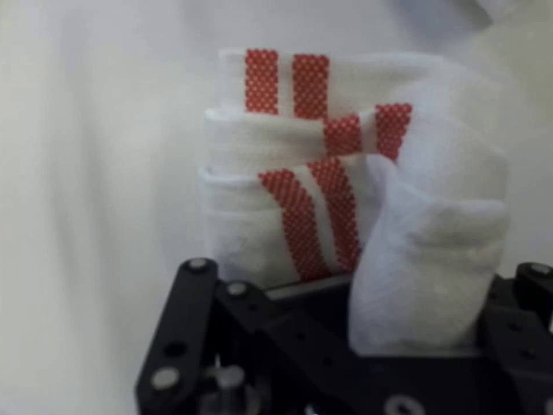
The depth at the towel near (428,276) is eleven centimetres.
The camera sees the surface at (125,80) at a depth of seventeen centimetres.
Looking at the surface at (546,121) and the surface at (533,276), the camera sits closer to the surface at (533,276).
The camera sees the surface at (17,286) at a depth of eighteen centimetres.
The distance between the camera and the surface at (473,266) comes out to eleven centimetres.
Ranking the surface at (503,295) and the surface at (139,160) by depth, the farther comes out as the surface at (139,160).
